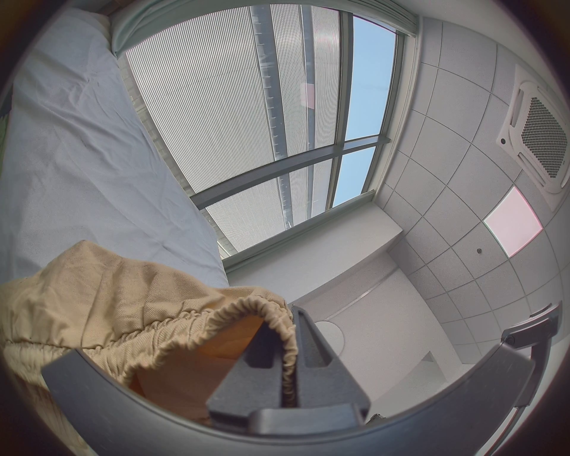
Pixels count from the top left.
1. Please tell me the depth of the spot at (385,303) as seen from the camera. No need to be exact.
2.3 metres.
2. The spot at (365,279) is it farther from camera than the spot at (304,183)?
Yes.
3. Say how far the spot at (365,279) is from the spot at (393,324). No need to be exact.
1.0 metres.
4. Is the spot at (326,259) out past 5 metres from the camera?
No.
